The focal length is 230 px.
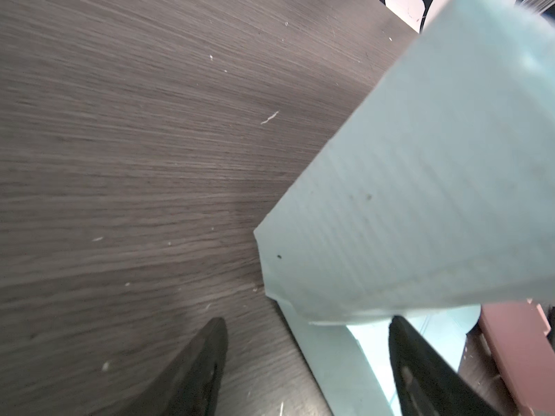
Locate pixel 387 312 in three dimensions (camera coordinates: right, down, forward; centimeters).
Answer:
(4.1, 3.7, 8.4)

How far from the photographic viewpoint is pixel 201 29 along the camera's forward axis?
0.176 metres

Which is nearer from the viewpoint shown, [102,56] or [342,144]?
[342,144]

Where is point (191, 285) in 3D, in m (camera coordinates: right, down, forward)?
(-0.041, 0.035, 0.121)

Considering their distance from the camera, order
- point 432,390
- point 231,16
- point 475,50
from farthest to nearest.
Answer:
point 231,16 → point 432,390 → point 475,50

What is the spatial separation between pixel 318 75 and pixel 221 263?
0.653 ft

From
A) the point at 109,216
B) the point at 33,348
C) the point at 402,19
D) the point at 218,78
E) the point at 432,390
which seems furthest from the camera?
the point at 402,19

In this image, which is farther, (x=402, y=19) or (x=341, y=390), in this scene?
(x=402, y=19)

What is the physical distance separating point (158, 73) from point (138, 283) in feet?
0.373

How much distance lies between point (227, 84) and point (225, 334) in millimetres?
151

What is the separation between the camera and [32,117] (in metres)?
0.114

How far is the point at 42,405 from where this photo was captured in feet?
0.298

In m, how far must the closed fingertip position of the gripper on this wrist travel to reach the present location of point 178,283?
0.063

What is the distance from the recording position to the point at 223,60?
0.176m

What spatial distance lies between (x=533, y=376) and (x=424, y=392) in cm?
25.9

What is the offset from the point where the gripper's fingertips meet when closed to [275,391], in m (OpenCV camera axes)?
(-0.011, 0.040, 0.028)

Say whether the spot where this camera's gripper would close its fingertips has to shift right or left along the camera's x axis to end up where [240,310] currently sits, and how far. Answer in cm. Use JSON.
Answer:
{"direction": "left", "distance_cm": 3.0}

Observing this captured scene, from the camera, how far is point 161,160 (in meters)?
0.133

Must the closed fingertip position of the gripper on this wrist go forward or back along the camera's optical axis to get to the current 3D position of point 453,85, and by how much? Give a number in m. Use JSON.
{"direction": "back", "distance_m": 0.059}

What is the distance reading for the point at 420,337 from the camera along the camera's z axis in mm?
76

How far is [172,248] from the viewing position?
12.2 centimetres

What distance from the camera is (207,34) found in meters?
0.177

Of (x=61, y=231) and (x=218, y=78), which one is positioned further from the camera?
(x=218, y=78)

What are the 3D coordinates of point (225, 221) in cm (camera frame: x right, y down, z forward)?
(-2.9, 0.7, 13.9)

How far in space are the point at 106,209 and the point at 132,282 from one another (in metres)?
0.033

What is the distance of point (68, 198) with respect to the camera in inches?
4.35
